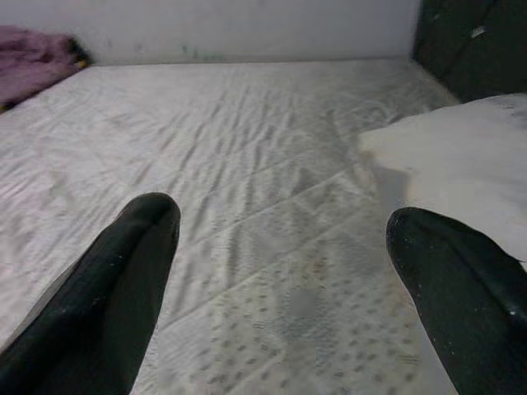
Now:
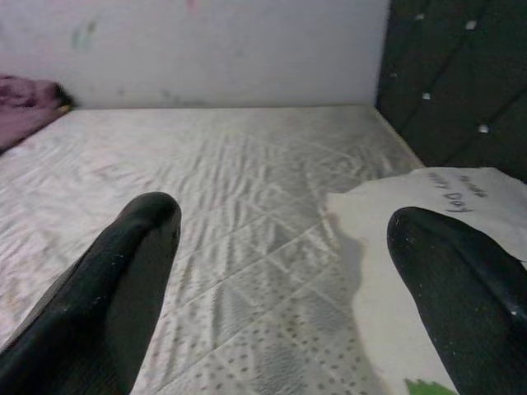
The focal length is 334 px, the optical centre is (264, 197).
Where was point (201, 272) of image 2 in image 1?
[216, 212]
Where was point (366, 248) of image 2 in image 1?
[411, 177]
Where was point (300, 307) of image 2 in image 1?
[328, 249]
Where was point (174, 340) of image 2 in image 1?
[185, 277]
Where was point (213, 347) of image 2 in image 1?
[228, 286]
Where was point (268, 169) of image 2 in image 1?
[293, 117]
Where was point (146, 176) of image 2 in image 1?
[161, 123]
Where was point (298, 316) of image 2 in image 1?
[326, 258]
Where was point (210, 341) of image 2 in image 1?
[225, 280]
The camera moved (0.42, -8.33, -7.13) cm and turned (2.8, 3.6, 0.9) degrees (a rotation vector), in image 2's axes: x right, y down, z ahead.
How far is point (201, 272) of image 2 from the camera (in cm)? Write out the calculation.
Same point in image 1: (216, 212)
Lens distortion: small
Corrected for the turn = (216, 212) rotated by (-2.8, -3.6, -0.9) degrees = (195, 230)
Parallax in y = 230 - 272 = -42 px
Pixels from centre = 230 - 197 = 33 px
Depth = (focal length * move down - pixels from centre * move ahead) / parallax = (334 * (-8.33) - 33 * (-7.13)) / (-42) = (-2782.22 - (-235.29)) / (-42) = -2546.93 / (-42) = 60.6 cm
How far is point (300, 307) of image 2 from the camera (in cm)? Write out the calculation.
Same point in image 1: (328, 249)
Lens distortion: small
Corrected for the turn = (328, 249) rotated by (-2.8, -3.6, -0.9) degrees = (308, 264)
Parallax in y = 264 - 307 = -43 px
Pixels from centre = 264 - 197 = 67 px
Depth = (focal length * move down - pixels from centre * move ahead) / parallax = (334 * (-8.33) - 67 * (-7.13)) / (-43) = (-2782.22 - (-477.71)) / (-43) = -2304.51 / (-43) = 53.6 cm
